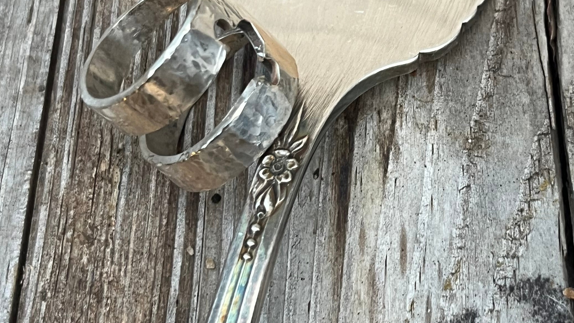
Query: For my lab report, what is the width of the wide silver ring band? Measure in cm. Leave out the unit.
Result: 2.4
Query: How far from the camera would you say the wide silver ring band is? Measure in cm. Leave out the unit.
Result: 15.4
